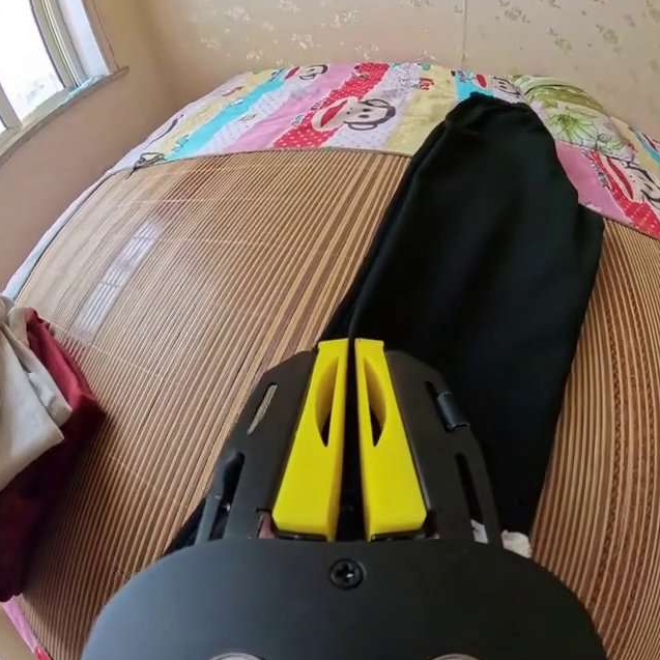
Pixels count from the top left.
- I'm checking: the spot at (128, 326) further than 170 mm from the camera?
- Yes.
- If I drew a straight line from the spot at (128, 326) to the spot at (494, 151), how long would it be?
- Approx. 564 mm.
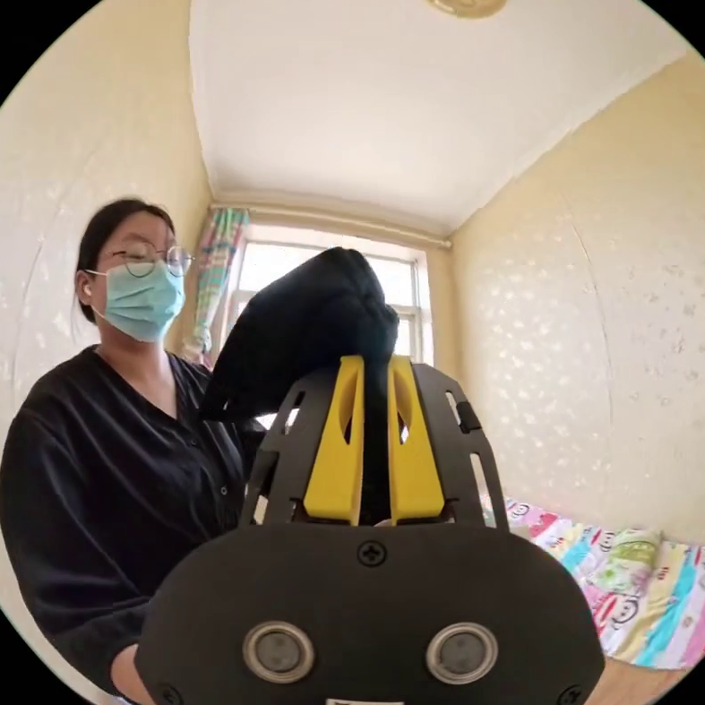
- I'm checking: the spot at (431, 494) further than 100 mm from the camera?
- No.
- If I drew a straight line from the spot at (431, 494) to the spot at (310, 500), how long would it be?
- Approx. 33 mm.
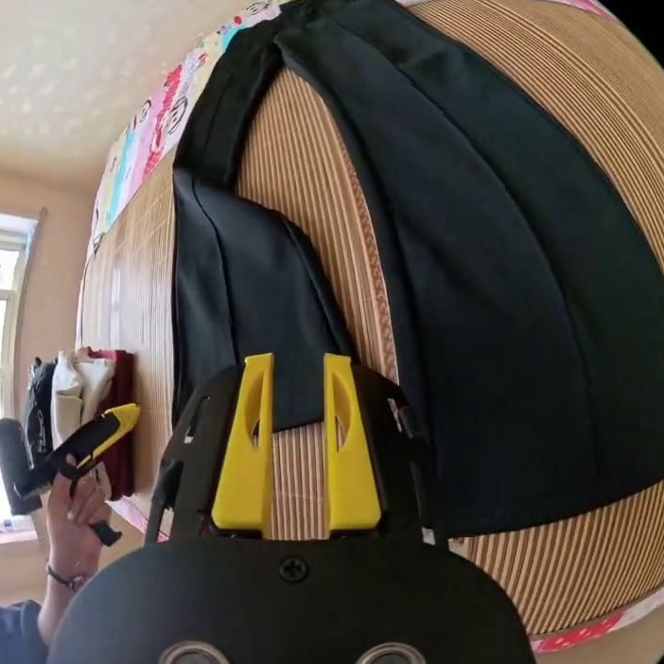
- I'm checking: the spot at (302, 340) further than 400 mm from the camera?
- No.
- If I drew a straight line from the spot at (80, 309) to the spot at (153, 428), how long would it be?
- Approx. 833 mm.
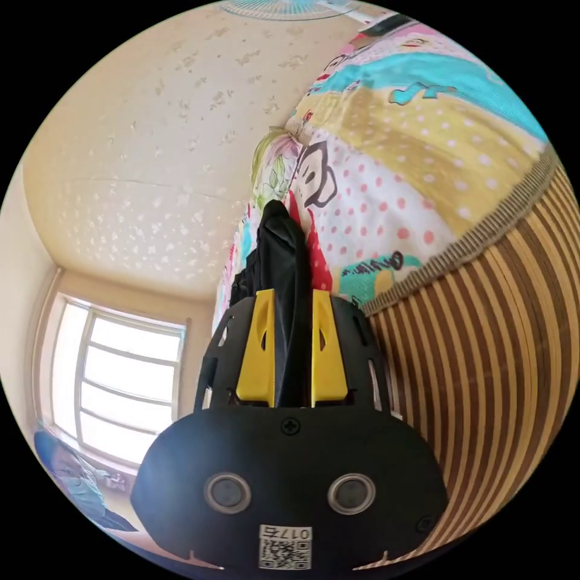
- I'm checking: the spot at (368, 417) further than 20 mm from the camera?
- Yes.
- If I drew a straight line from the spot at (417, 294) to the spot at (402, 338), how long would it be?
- Approx. 24 mm.
